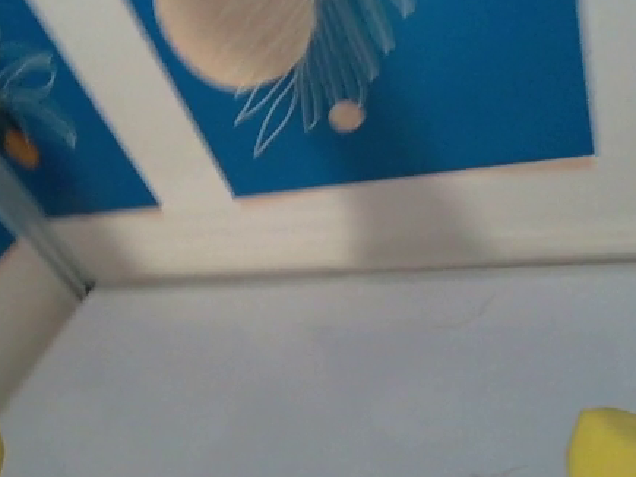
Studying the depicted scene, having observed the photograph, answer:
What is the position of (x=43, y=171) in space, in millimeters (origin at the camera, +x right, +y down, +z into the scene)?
(-413, -100, 833)

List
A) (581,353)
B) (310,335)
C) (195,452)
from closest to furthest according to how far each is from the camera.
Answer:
(581,353), (195,452), (310,335)

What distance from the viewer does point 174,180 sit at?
2.489ft

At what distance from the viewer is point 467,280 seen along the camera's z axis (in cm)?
67.3

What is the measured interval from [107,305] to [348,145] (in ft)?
1.663

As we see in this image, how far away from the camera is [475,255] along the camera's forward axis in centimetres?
68.8

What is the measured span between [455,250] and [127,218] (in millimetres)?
476

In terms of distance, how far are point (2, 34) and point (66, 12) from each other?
0.381 ft

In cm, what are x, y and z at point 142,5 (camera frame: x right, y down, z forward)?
(-18.5, -24.7, 58.9)

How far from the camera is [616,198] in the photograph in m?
0.585

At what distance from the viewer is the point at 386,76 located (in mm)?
566

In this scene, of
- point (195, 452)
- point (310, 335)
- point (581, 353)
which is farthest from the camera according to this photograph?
point (310, 335)

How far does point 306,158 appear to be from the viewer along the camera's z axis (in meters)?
0.666

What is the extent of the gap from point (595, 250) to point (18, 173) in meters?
0.800

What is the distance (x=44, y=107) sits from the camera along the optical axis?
0.739m

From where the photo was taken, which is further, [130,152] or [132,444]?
[130,152]

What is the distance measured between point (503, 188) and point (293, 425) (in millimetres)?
333

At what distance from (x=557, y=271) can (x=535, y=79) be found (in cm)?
21.8

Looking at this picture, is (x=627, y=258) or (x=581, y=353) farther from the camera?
(x=627, y=258)

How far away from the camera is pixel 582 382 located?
1.744 ft

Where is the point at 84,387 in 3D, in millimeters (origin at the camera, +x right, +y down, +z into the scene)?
(-324, 206, 777)

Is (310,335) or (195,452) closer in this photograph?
(195,452)

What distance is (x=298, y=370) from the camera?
662 millimetres
